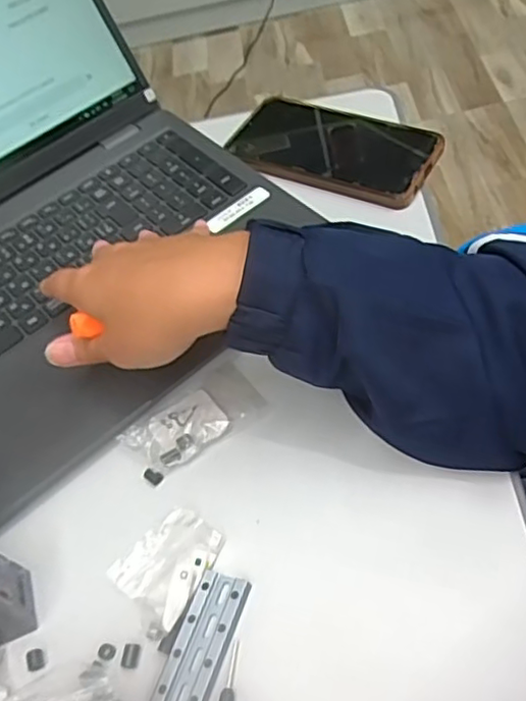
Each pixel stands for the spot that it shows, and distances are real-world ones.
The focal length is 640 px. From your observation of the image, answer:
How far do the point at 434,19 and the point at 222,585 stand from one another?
177.9 centimetres

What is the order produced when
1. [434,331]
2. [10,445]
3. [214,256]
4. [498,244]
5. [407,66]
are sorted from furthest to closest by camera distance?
[407,66]
[10,445]
[498,244]
[214,256]
[434,331]

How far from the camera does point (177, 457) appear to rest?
1.199 ft

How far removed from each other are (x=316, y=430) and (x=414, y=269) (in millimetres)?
111

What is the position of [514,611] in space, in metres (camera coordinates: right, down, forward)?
(0.117, 0.122, 0.275)

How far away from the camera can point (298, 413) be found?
36.5cm

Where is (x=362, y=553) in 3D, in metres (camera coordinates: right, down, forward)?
(0.051, 0.103, 0.311)

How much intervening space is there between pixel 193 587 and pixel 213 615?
0.017 meters

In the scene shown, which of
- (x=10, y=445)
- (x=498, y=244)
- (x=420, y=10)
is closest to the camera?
(x=498, y=244)

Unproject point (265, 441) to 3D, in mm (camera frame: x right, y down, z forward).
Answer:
(4, 53, 359)

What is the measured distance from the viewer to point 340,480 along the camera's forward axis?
1.108 feet

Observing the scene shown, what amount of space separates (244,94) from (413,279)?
1.505m

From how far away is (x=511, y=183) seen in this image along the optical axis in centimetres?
126.3

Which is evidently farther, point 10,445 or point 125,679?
point 10,445

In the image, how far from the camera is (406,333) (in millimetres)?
280

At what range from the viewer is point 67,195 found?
50.7 centimetres

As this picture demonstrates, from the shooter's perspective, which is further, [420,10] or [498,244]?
[420,10]

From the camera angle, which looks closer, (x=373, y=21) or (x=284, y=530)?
(x=284, y=530)

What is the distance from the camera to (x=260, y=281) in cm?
29.1

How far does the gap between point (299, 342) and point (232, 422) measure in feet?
0.281

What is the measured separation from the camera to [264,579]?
31.3cm

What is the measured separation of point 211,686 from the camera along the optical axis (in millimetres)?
287

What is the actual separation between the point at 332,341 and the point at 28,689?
21.6 cm
